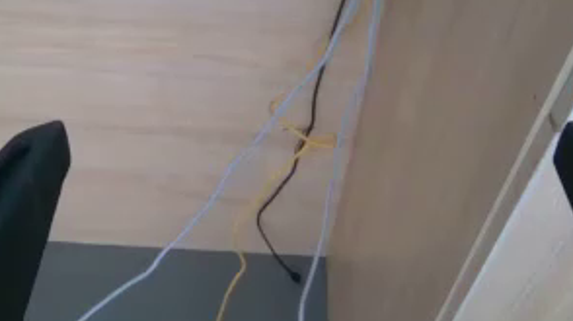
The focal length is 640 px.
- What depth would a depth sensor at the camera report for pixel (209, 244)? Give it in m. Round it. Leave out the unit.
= 1.24
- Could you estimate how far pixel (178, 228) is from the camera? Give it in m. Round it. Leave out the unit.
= 1.22
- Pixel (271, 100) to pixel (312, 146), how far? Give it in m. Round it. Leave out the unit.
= 0.11
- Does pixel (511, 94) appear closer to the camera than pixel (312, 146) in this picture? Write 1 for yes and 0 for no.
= 1
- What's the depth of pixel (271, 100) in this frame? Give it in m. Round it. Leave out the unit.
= 0.99
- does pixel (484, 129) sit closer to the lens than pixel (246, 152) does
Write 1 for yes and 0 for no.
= 1
